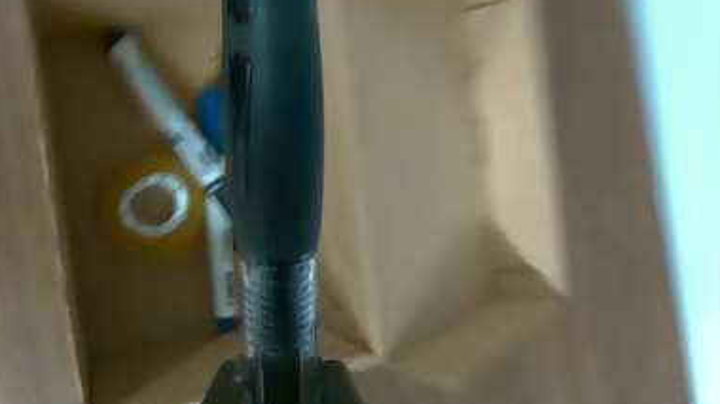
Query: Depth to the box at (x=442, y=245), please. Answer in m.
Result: 0.336
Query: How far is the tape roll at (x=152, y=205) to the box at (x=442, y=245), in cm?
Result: 16.5
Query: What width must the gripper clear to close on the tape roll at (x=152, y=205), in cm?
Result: 5.7
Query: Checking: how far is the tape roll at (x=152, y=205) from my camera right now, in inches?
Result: 14.0
